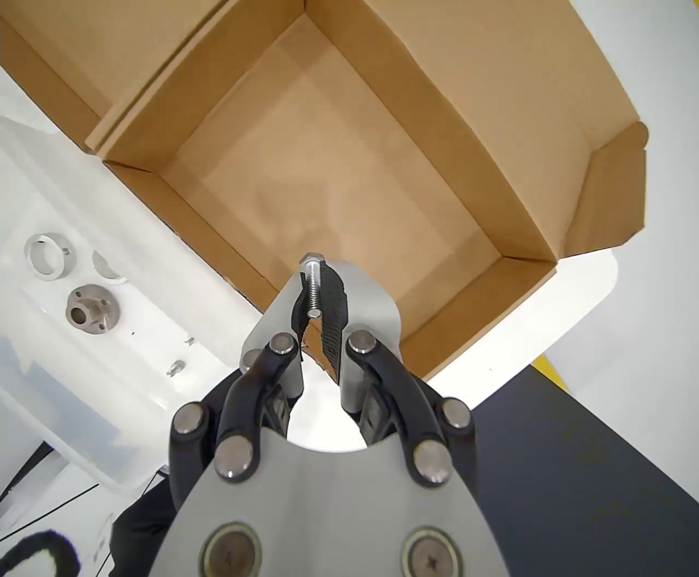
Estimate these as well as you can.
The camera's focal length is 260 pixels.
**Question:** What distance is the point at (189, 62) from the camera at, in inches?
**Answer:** 7.0 inches

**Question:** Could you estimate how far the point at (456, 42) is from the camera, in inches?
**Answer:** 7.6 inches

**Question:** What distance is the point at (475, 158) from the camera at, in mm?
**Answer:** 203 millimeters

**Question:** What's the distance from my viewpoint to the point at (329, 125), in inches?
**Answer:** 9.6 inches

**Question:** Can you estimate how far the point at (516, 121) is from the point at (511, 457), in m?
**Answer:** 0.962 meters

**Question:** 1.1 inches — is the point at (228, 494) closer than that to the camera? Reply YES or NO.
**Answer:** NO

